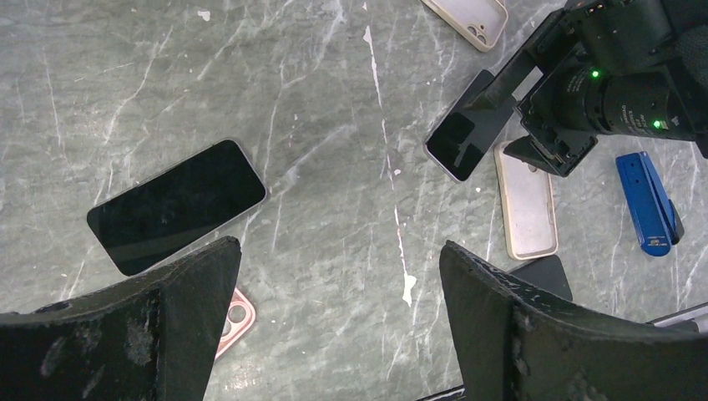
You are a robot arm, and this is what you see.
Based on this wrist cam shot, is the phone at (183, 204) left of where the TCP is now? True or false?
True
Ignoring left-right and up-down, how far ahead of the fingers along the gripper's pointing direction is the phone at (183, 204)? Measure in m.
About 0.128 meters
